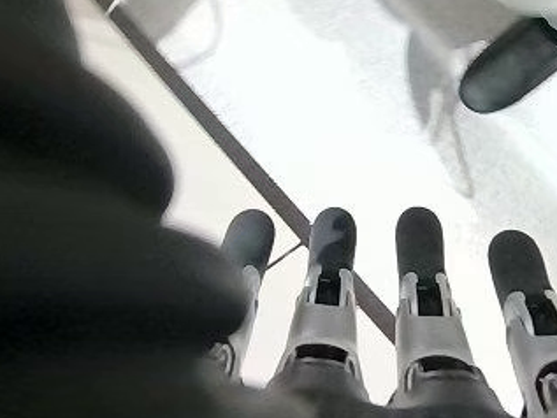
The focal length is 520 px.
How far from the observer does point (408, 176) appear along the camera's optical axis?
1.767 feet

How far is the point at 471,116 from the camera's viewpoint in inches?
19.80

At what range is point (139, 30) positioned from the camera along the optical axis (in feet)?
2.062

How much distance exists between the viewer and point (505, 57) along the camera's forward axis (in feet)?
1.501

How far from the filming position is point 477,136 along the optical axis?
0.504 metres

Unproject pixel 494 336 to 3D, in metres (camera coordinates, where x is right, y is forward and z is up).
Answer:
(0.224, 0.521, -0.132)

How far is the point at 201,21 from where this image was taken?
600mm

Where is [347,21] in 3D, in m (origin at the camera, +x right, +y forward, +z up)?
(0.070, 0.534, 0.191)

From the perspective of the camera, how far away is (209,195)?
19.49 inches

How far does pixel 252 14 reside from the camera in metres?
0.574

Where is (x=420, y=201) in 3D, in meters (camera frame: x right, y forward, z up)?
(0.149, 0.538, 0.008)

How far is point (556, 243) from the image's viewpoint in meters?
0.491

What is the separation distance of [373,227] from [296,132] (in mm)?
135
